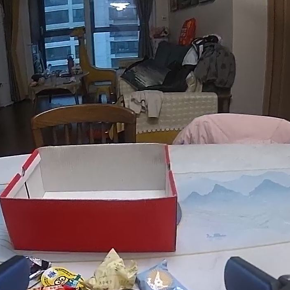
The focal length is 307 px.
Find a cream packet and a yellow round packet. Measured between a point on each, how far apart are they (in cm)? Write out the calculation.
Cream packet: pixel (115, 271), depth ~ 40.2 cm
Yellow round packet: pixel (58, 276), depth ~ 43.8 cm
Gap in the image plane ~ 9.0 cm
Depth gap = 43.8 - 40.2 = 3.6 cm
Total distance = sqrt(gap in the image plane**2 + depth gap**2) = sqrt(9.0**2 + 3.6**2) = 9.7 cm
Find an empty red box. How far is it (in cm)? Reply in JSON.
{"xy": [90, 222], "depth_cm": 46.8}
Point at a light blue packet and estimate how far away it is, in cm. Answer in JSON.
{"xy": [162, 284], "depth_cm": 41.7}
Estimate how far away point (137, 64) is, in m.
3.100
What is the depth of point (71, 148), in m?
0.640
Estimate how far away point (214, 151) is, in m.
0.852
